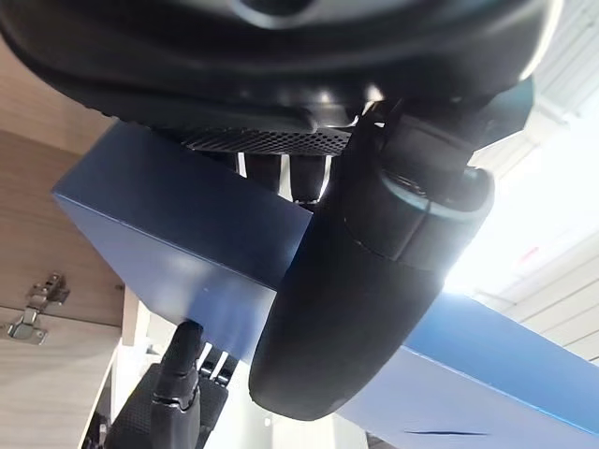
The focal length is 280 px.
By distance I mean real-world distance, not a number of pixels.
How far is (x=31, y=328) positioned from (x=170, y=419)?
1.279ft

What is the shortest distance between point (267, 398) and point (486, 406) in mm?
102

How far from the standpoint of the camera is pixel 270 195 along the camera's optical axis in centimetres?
9.8

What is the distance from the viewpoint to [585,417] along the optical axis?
11.0 centimetres

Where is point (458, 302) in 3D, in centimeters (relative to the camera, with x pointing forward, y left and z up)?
(10.8, -5.7, -2.5)

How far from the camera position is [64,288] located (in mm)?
424

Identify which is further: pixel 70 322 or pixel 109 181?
pixel 70 322

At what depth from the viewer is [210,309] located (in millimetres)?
130

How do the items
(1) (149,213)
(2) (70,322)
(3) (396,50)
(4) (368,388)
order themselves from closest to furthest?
(3) (396,50)
(1) (149,213)
(4) (368,388)
(2) (70,322)

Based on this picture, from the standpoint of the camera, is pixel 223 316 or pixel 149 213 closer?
pixel 149 213

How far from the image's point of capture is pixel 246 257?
89mm

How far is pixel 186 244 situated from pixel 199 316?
2.90 inches

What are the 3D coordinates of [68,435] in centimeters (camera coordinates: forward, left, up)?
(34.5, 30.2, -24.6)

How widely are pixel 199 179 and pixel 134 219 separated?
0.078ft

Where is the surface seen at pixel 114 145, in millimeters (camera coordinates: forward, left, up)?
(92, 64, 30)

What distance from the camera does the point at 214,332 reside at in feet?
0.543

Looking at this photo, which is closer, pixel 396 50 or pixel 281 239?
pixel 396 50

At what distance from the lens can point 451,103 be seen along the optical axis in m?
0.047

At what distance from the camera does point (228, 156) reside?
0.368 feet

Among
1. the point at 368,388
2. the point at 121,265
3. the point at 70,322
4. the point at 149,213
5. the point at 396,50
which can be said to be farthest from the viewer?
the point at 70,322

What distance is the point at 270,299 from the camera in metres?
0.094

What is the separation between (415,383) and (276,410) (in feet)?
0.253

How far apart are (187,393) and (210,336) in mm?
44
